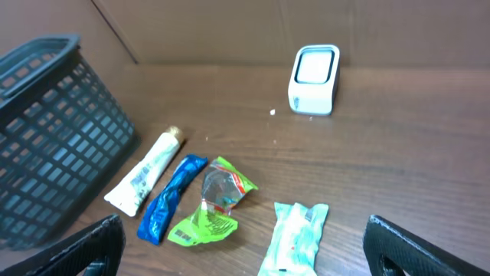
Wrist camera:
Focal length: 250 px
Input: What's the forward offset of the green packet @ x=204, y=228 from the fingertips along the tool axis? A rough figure will do.
Output: It's 23 cm.
Input: By how much should the gripper move forward to bring its tips level with the blue packet @ x=161, y=210? A rough figure will do.
Output: Around 29 cm forward.
Input: The gripper must shift which way to line up with the green packet @ x=204, y=228, left or right?
Output: From what I can see, left.
